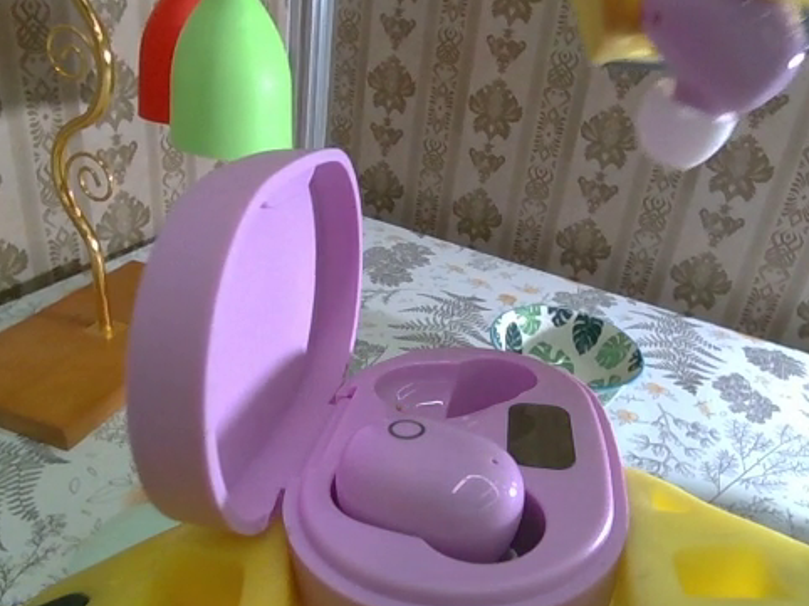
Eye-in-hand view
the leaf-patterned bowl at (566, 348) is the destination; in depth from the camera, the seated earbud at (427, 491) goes farther
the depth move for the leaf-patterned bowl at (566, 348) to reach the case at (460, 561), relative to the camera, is closer
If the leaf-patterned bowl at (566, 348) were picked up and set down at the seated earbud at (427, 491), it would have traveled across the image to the left.
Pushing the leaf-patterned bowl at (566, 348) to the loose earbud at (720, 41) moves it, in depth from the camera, closer
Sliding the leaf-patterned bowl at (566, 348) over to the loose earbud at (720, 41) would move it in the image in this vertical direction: up.
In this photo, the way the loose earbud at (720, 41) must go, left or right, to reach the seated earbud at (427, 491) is left.
